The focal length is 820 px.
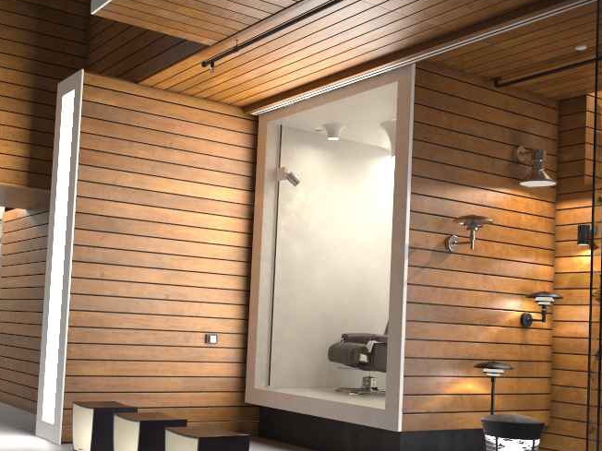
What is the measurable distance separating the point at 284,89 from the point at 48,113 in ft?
7.81

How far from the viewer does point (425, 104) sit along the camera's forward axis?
20.4ft

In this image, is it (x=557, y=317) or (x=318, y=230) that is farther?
(x=318, y=230)

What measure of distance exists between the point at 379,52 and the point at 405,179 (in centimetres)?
94

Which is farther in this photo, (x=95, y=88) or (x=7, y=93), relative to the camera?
(x=7, y=93)

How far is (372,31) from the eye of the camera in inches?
224

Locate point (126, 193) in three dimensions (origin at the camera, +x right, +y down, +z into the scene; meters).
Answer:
(-1.48, -0.28, 6.92)

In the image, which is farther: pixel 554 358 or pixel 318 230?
pixel 318 230

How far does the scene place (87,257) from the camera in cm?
666

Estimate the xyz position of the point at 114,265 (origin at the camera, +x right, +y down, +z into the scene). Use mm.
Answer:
(-1571, 334, 6826)

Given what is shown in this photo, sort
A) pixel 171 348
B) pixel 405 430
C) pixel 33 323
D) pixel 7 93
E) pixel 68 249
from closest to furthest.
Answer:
pixel 405 430 < pixel 68 249 < pixel 171 348 < pixel 7 93 < pixel 33 323

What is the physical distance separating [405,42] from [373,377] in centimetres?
311

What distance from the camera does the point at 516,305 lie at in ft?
22.0

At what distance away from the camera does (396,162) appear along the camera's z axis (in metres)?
6.18

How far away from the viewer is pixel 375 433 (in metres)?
6.29

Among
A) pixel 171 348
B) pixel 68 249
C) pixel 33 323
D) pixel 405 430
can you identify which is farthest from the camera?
pixel 33 323

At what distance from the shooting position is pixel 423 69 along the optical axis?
6263 millimetres

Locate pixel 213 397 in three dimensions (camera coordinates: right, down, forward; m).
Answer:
(-0.79, 1.55, 7.28)

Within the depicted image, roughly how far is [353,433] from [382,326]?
198 cm

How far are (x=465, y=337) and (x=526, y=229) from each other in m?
1.14

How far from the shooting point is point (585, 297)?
6.75 m

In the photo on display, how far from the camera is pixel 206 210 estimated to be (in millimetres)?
7383

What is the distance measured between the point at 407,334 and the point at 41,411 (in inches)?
126
